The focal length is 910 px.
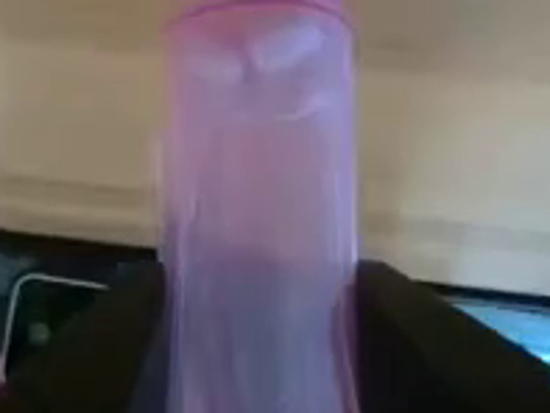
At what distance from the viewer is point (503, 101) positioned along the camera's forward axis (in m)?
0.154

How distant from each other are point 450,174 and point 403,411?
4.54 inches

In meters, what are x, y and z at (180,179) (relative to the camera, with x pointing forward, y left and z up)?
(0.100, 0.011, 0.003)

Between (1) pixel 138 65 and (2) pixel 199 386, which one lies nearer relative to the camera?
(2) pixel 199 386

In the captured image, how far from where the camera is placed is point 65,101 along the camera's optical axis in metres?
0.183

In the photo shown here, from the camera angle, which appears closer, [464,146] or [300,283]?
[300,283]

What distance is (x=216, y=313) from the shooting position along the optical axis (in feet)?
0.310

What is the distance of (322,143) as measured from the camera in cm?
10.1

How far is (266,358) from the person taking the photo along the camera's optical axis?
0.307ft

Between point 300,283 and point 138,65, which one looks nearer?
point 300,283

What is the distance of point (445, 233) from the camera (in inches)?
10.13

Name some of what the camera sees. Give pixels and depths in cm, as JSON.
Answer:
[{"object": "pink medicine bottle", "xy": [263, 280], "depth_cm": 9.6}]

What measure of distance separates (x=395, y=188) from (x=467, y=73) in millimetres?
74

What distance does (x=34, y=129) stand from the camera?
0.208 meters

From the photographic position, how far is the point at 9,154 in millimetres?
235

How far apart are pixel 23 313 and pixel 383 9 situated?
25.9 cm

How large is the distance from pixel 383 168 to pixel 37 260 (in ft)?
0.636

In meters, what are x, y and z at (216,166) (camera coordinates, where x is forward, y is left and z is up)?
(0.099, 0.007, 0.005)
